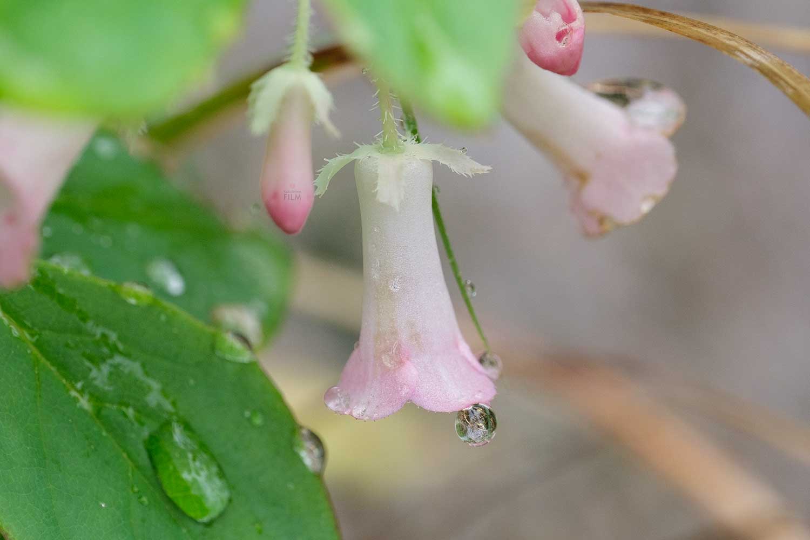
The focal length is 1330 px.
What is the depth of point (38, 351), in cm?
9.3
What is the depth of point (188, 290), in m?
0.136
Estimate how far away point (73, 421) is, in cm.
9.2
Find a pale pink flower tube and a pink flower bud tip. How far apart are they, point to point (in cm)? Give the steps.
Pale pink flower tube: at (404, 306), depth ≈ 8.7 cm
Pink flower bud tip: at (289, 165), depth ≈ 7.6 cm
Gap in the image plane ≈ 1.1 cm
Depth gap = 8.7 − 7.6 = 1.1 cm
Straight-line distance = √(gap in the image plane² + depth gap²) = √(1.1² + 1.1²) = 1.6 cm
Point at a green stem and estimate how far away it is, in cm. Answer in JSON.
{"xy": [443, 230], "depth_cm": 8.7}
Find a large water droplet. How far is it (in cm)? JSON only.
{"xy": [188, 471], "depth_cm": 9.3}
